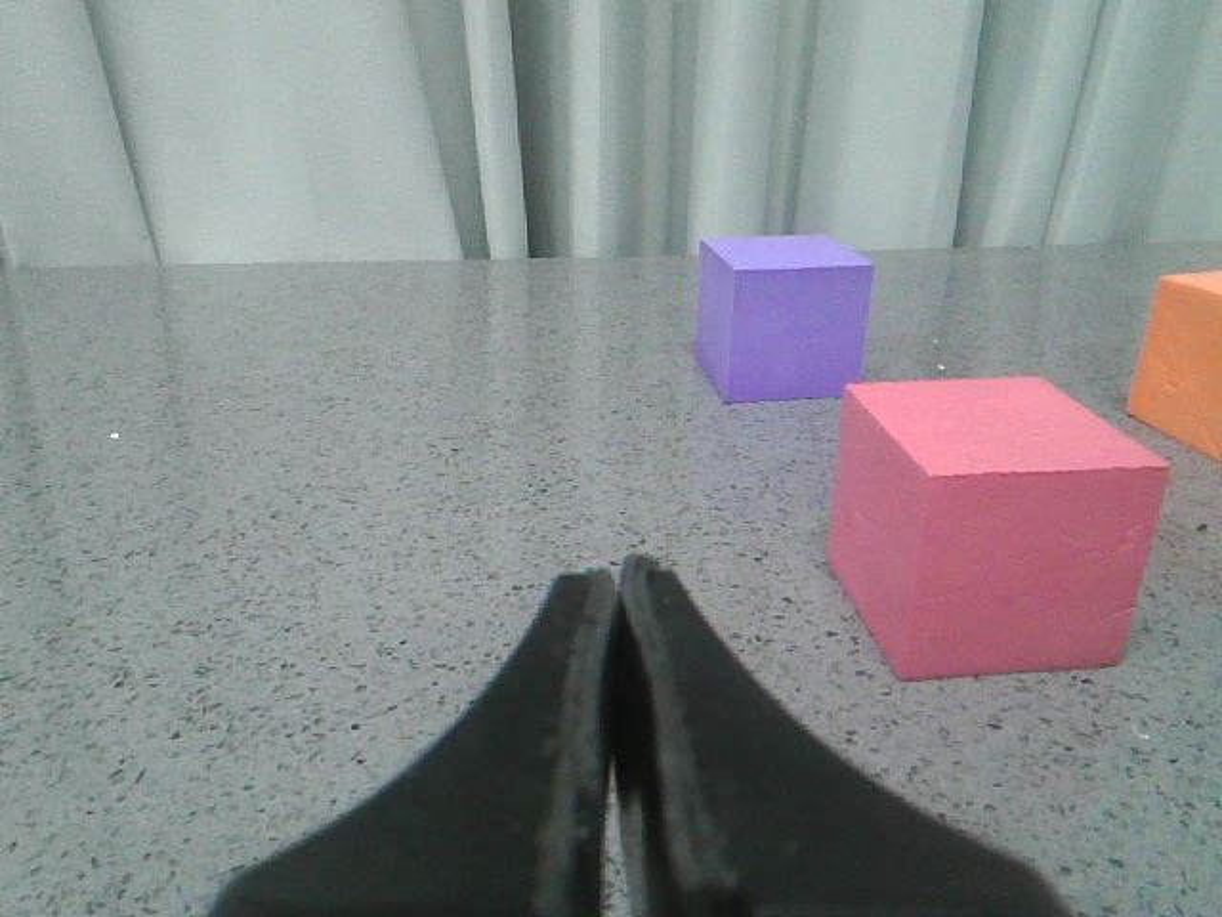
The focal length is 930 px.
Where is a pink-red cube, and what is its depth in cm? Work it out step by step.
Pixel: (993, 526)
Endpoints: (831, 528), (1156, 528)
Apparent size = 1156 − 831 = 325 px
Real size ≈ 8.4 cm
Distance = focal length × real size / apparent size = 930 × 8.4 / 325 = 24.0 cm
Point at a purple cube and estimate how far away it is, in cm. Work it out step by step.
Pixel: (783, 318)
Endpoints: (697, 319), (869, 319)
Apparent size = 869 − 697 = 172 px
Real size ≈ 7.9 cm
Distance = focal length × real size / apparent size = 930 × 7.9 / 172 = 42.7 cm
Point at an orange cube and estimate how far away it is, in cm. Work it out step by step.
Pixel: (1184, 362)
Endpoints: (1175, 274), (1175, 438)
Apparent size = 438 − 274 = 164 px
Real size ≈ 6.5 cm
Distance = focal length × real size / apparent size = 930 × 6.5 / 164 = 36.9 cm
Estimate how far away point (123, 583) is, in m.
0.278
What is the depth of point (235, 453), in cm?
35.9
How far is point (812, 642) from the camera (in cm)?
25.3
